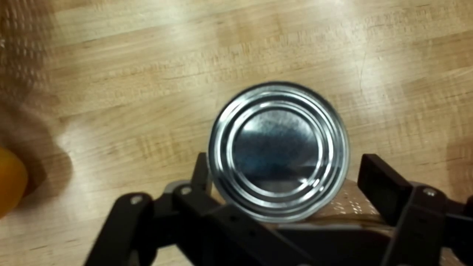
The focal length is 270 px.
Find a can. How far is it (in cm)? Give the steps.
Location: (288, 185)
Opposite edges: (218, 115), (340, 188)
Apparent span = √((340 - 218)² + (188 - 115)²) = 142 px
Physical span ≈ 7.2 cm
Distance from the camera = focal length × physical span / apparent span = 270 × 7.2 / 142 = 13.7 cm
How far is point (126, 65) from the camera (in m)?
0.21
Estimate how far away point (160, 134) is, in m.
0.21
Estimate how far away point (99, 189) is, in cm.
20.7
